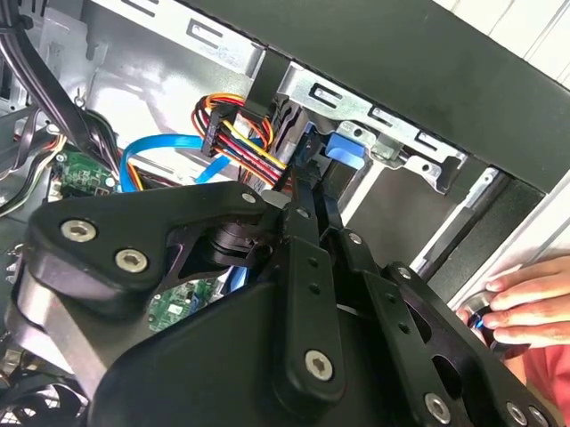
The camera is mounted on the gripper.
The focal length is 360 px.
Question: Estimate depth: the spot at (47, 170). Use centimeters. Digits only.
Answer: 30.0

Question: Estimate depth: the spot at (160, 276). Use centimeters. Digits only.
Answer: 7.0

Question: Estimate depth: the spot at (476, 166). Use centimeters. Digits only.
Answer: 14.6

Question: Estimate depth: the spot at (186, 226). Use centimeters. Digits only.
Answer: 8.8

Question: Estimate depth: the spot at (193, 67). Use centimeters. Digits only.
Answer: 27.9

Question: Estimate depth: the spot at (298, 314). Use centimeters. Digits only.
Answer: 7.1

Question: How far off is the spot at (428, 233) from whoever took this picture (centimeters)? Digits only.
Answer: 17.3

